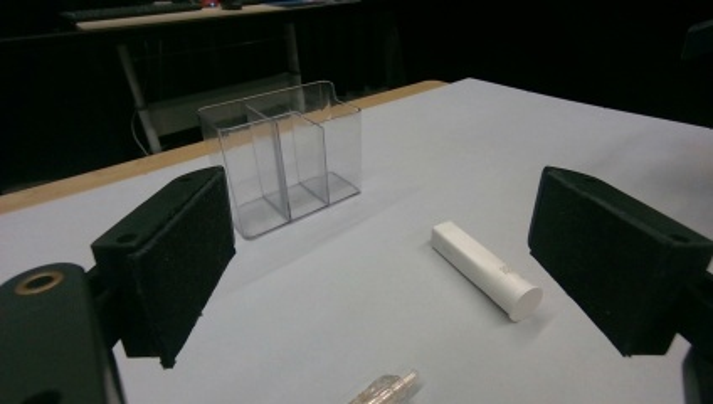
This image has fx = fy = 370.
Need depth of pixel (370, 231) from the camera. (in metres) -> Estimated at 0.323 m.
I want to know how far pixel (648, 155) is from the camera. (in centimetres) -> Roughly 42.5 cm.
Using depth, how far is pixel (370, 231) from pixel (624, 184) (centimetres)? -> Looks like 27.3 cm.
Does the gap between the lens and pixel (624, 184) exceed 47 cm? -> no
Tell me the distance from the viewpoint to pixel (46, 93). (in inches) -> About 56.1 in.
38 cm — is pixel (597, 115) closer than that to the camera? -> no
